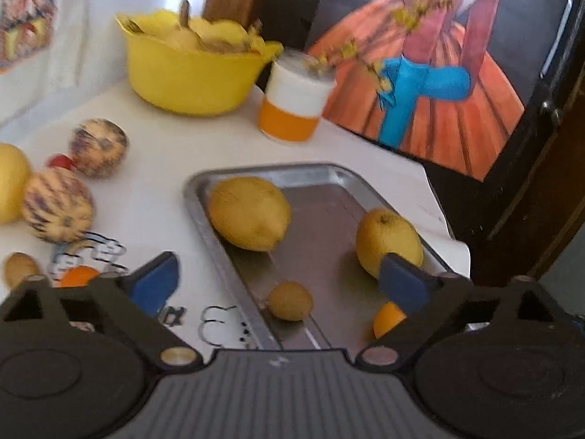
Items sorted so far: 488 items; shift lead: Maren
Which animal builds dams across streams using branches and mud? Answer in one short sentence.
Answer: Beavers build dams from branches and mud.
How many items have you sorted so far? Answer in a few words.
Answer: 488 items
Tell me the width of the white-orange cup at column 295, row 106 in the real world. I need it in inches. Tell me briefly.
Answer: That'd be about 3.1 in.
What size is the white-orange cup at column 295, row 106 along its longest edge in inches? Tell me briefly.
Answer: Roughly 4.4 in at its longest.
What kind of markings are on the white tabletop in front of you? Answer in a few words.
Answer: Black line drawings
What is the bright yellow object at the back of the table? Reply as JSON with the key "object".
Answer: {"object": "bowl"}
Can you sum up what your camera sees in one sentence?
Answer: My black gripper is over a white table with a grey tray holding round yellow, brown and orange items, with more round items to the left and a yellow bowl and a cup behind.
